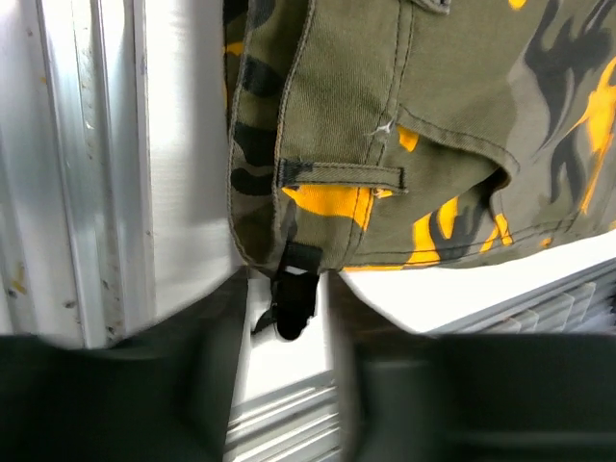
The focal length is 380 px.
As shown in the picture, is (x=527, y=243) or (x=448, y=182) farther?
(x=527, y=243)

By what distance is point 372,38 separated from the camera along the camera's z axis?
0.415ft

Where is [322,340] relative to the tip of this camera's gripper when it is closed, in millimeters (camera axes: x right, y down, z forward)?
(20, 54, 104)

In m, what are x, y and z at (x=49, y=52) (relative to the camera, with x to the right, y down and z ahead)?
(-0.090, -0.065, 0.133)

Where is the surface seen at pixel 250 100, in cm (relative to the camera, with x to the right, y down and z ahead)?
(-1.7, -4.5, 12.7)

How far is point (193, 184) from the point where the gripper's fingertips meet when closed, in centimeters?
6.2

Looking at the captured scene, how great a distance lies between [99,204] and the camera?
158 mm

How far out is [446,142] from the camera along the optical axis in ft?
0.547

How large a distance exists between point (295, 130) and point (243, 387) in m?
0.166

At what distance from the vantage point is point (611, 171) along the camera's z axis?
12.79 inches

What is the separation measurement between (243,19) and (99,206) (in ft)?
0.313

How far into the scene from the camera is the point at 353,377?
7.2 cm

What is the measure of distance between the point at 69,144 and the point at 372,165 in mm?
117

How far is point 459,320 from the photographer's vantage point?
1.178 feet

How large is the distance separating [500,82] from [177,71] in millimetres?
145

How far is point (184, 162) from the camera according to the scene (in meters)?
0.164

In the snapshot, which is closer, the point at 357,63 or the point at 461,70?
the point at 357,63

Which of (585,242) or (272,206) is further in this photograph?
(585,242)

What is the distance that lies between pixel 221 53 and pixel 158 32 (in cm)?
2.6

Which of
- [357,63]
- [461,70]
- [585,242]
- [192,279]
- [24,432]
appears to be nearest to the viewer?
[24,432]

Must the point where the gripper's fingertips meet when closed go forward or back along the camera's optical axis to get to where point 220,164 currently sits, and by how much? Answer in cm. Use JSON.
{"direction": "forward", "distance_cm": 2.4}

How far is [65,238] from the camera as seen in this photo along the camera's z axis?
15.8 cm

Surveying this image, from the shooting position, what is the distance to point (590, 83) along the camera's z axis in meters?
0.239

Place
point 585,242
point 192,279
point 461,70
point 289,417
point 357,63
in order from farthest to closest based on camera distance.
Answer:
point 585,242
point 289,417
point 192,279
point 461,70
point 357,63

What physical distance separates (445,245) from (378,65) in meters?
0.122

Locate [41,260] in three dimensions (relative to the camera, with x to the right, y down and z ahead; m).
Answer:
(-0.108, 0.011, 0.157)

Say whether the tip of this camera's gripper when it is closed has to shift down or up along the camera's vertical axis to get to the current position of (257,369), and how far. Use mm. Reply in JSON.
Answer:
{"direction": "down", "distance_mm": 65}
